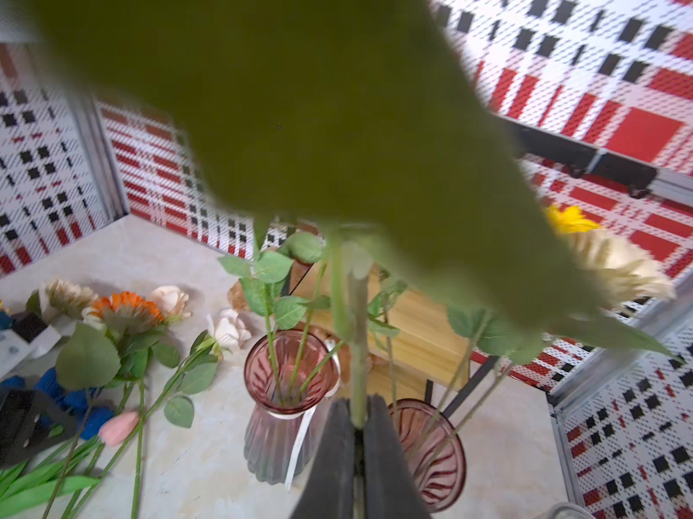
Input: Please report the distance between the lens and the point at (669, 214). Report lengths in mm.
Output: Approximately 420 mm
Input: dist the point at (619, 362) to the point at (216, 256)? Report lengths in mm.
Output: Approximately 897 mm
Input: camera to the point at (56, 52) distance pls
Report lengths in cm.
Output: Approximately 7.1 cm
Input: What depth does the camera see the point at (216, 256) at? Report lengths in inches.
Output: Approximately 29.6 in
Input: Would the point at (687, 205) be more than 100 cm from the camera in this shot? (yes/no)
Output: No
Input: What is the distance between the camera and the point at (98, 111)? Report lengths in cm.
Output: Approximately 68.2 cm
